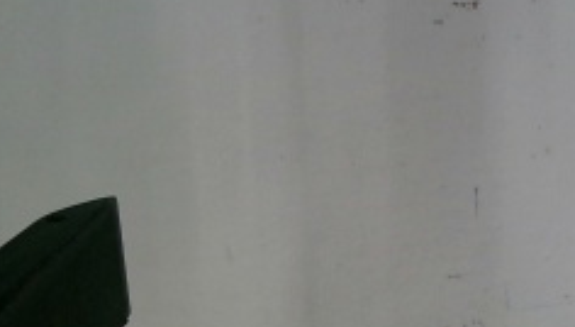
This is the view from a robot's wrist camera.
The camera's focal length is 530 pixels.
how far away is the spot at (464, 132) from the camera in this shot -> about 260 millimetres
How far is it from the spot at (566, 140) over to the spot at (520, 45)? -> about 54 millimetres
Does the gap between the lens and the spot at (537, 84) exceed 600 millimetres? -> no
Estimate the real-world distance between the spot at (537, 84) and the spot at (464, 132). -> about 45 millimetres
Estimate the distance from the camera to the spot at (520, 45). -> about 261 millimetres
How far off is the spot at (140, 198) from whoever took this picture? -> about 253 millimetres
